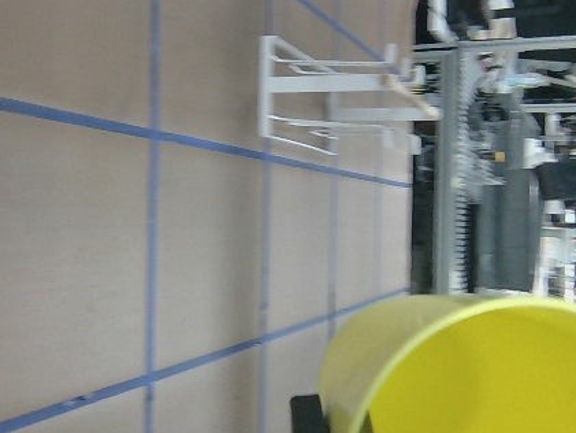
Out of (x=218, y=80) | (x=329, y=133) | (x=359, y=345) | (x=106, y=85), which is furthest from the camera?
(x=329, y=133)

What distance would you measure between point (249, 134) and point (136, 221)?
0.161 metres

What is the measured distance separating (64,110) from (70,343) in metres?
0.165

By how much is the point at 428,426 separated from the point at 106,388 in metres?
0.339

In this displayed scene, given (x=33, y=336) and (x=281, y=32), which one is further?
(x=281, y=32)

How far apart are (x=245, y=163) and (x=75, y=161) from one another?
7.55 inches

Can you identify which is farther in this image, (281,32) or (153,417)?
(281,32)

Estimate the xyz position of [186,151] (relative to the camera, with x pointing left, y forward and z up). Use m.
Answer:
(0.086, 0.538, 0.055)

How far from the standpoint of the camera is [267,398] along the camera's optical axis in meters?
0.657

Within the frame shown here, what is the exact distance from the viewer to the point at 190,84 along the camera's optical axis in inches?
21.19

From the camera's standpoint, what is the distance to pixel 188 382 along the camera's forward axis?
55.8 centimetres

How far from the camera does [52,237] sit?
436mm

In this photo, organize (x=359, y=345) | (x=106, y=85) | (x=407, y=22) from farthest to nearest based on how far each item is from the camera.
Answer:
1. (x=407, y=22)
2. (x=106, y=85)
3. (x=359, y=345)

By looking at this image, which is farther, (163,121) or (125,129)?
(163,121)

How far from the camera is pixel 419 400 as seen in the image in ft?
0.673

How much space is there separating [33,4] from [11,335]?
0.218 metres

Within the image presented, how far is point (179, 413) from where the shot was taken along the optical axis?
552 millimetres

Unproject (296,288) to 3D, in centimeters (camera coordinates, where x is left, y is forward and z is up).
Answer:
(-0.9, 68.9, -7.8)

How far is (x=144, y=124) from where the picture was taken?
497 millimetres

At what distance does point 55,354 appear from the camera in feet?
1.456

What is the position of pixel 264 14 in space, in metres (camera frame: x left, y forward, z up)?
(0.023, 0.617, 0.197)

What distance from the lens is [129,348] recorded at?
0.499m

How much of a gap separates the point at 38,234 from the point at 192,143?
0.536 ft
